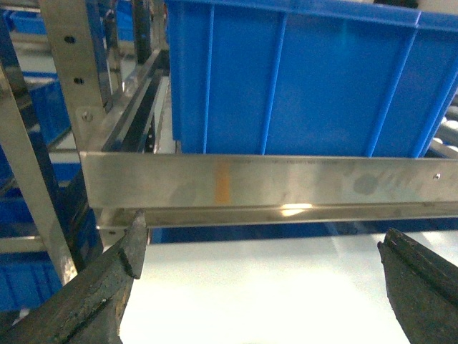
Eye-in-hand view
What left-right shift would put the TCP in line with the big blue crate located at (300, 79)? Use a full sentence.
Measured sideways from the fingers, the position of the big blue crate located at (300, 79) is 59 millimeters right.
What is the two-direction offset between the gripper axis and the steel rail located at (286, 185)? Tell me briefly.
The gripper should go 54 millimeters right and 112 millimeters down.
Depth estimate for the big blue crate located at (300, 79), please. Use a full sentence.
The photo places the big blue crate located at (300, 79) at a depth of 290 millimeters.
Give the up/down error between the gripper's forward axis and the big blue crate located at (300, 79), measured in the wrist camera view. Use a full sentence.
From the hand camera's perspective, the big blue crate located at (300, 79) is offset from the gripper centerline by 8 millimeters up.
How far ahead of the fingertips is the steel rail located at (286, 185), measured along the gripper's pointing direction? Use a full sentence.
Along the tool axis, the steel rail located at (286, 185) sits beyond the tool tip by 215 millimeters.
